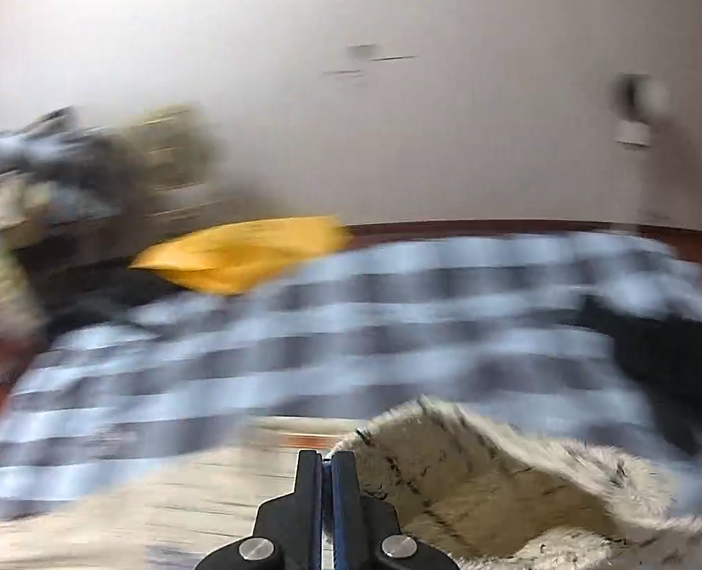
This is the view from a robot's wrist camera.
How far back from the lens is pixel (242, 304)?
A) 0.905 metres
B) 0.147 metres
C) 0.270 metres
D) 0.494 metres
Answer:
A)
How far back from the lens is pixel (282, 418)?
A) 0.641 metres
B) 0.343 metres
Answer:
A)
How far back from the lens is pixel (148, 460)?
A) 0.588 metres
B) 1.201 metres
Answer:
A)
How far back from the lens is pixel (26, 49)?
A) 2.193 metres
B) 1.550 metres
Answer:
B)
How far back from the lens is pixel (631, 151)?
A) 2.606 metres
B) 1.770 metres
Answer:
B)
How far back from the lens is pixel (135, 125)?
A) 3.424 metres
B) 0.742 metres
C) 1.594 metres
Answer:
C)
